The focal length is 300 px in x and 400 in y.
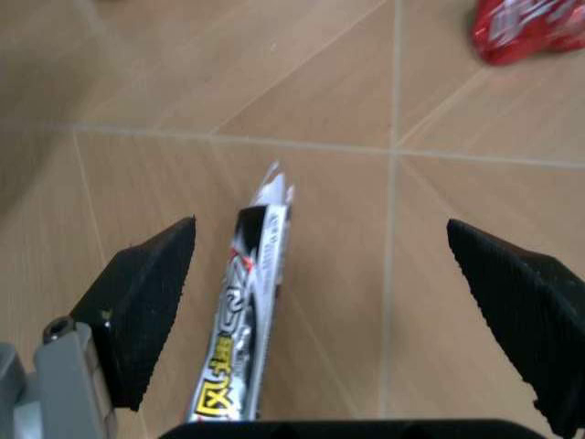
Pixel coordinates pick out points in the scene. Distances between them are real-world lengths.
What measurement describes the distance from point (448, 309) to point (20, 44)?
2.200 ft

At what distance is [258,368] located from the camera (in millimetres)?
194

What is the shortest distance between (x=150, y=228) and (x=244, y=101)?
15.2 cm

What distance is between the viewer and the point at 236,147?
0.326m

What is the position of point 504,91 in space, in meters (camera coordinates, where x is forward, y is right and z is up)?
(0.299, 0.223, 0.101)

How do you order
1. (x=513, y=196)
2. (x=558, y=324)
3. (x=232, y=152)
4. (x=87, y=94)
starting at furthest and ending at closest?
(x=87, y=94) > (x=232, y=152) > (x=513, y=196) > (x=558, y=324)

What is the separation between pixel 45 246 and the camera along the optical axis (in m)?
0.317

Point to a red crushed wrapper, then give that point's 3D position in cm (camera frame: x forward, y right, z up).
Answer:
(530,27), at (28.9, 24.2, 14.5)

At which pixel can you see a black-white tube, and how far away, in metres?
[243, 339], 0.197 metres

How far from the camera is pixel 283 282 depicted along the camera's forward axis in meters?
0.261

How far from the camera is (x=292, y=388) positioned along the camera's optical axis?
0.750 feet

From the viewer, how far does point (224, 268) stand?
275mm

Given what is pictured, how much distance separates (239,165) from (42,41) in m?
0.415

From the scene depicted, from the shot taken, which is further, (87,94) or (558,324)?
(87,94)

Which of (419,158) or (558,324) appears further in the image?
(419,158)

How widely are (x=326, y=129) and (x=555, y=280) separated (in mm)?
255

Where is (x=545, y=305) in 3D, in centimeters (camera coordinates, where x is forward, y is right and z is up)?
(7.6, 6.8, -1.7)

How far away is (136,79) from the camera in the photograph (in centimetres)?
39.6

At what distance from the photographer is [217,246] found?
0.284m
